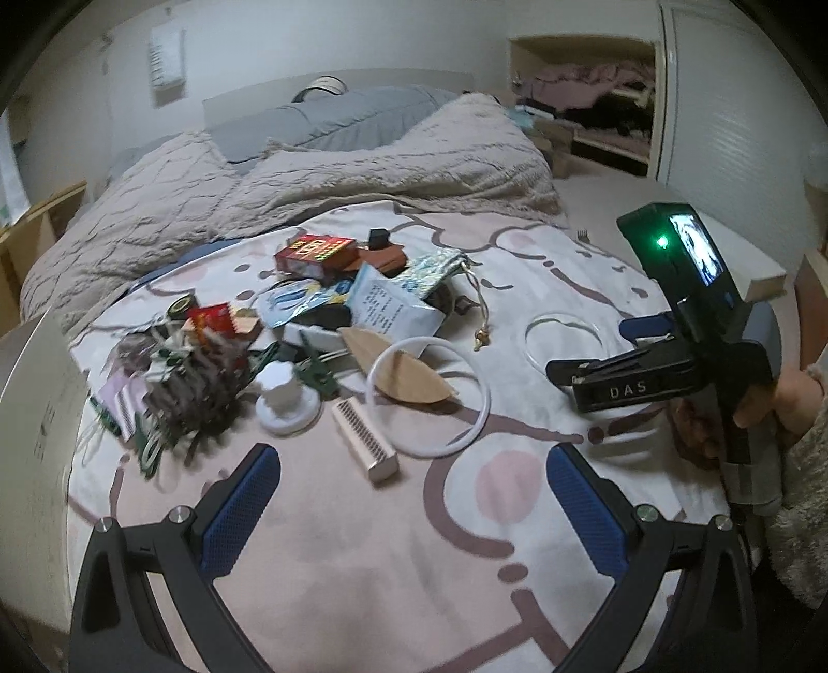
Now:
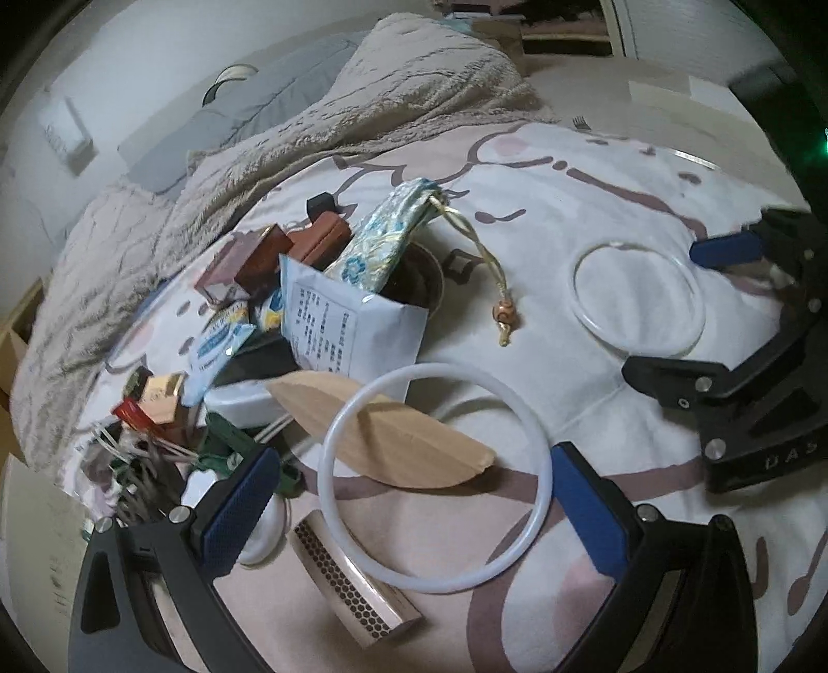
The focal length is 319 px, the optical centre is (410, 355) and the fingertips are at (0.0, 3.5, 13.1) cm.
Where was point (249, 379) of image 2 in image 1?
[317, 325]
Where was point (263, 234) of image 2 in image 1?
[344, 242]
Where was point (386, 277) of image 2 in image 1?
[427, 294]
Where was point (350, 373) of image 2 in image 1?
[392, 336]
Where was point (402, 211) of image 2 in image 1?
[445, 265]
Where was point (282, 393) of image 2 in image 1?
[350, 334]
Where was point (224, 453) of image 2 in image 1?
[295, 359]
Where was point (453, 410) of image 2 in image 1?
[441, 373]
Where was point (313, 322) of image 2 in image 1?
[377, 305]
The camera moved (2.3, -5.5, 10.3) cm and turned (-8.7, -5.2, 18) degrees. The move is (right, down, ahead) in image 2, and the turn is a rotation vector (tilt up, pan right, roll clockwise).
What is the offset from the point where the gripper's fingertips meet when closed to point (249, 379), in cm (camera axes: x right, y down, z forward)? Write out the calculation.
Match in image 1: (317, 325)
Lens distortion: too large to triangulate
Depth ≈ 15.3 cm
Right of the camera ≈ -8.5 cm
Down from the camera ≈ 1.2 cm
Offset = (right, down, depth) − fingertips = (-8.5, 1.2, 15.3) − (0.0, 3.5, 13.1) = (-8.5, -2.3, 2.2) cm
Would the fingertips close on that exact spot? no
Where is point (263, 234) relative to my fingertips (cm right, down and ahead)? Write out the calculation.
Match in image 1: (344, 242)
Lens distortion: too large to triangulate
Depth ≈ 20.2 cm
Right of the camera ≈ -10.7 cm
Down from the camera ≈ -8.8 cm
Offset = (right, down, depth) − fingertips = (-10.7, -8.8, 20.2) − (0.0, 3.5, 13.1) = (-10.7, -12.3, 7.1) cm
Would the fingertips close on that exact spot? no
